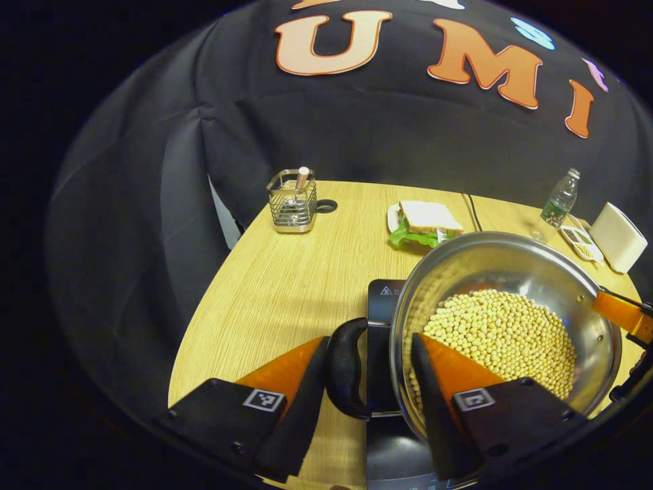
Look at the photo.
Query: Judging from the image, how far is pixel <252, 111> from pixel <451, 274>? I need it in m.
Result: about 0.752 m
Query: What is the depth value of pixel <252, 111>? I need it in m.
Result: about 0.560 m
Query: Tell me the depth offset from pixel <230, 347> to pixel <507, 106>. I need it in m.
Result: about 0.049 m
Query: Is pixel <432, 154> in excess of 0.31 m from the lens?
Result: yes
Query: Give me the range from the camera to pixel <517, 226>. I need it in m.
Result: about 0.443 m
Query: does pixel <451, 274> sit further than 0.1 m away from the lens
Result: yes
Query: How far is pixel <230, 347> to pixel <517, 226>? I need it in m.
Result: about 0.755 m
